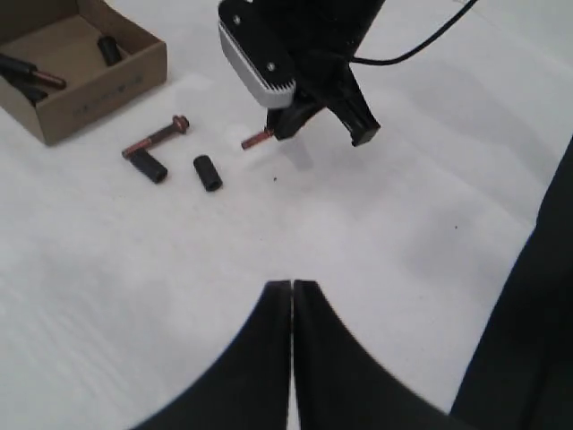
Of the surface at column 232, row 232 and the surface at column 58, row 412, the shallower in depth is the surface at column 58, row 412.
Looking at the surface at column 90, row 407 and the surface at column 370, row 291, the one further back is the surface at column 370, row 291.
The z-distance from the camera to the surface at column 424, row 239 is 47.2 centimetres.
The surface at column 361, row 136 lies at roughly 31.4 centimetres from the camera.
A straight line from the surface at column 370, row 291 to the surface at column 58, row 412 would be 26.9 centimetres long.
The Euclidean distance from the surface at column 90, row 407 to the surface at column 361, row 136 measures 27.2 centimetres.
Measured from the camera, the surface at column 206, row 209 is 43.2 centimetres away.
